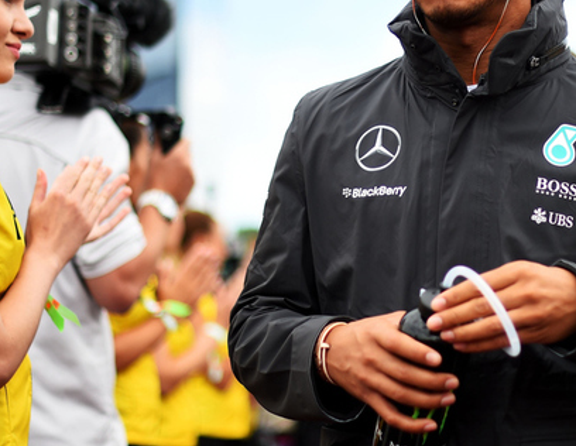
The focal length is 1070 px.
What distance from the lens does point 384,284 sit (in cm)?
219

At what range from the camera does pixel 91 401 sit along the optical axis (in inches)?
128

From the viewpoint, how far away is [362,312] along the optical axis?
7.21 feet

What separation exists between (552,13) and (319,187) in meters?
0.61

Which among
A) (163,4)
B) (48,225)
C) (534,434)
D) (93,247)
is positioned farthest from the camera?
(163,4)

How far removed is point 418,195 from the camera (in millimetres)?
2183

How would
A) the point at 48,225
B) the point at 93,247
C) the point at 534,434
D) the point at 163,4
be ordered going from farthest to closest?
the point at 163,4 > the point at 93,247 > the point at 48,225 > the point at 534,434

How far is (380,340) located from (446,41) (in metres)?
0.79

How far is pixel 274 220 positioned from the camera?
239 cm

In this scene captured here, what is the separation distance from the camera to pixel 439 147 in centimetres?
219

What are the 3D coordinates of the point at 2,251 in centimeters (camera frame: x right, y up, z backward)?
(-62, -6, -235)

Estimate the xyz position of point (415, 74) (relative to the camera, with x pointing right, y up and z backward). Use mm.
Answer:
(274, 319, -2287)

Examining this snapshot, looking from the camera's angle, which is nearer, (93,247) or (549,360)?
(549,360)

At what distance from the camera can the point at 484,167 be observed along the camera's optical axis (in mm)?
2136

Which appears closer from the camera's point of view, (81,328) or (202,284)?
(81,328)

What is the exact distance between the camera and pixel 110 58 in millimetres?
3605

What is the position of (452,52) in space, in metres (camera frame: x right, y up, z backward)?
(0.37, 0.38, -2.40)

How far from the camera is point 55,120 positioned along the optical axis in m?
3.39

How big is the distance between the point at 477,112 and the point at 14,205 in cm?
160

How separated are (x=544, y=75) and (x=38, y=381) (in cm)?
177

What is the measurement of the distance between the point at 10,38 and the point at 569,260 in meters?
1.39

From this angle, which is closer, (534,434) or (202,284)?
(534,434)

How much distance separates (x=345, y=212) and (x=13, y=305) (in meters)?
0.74
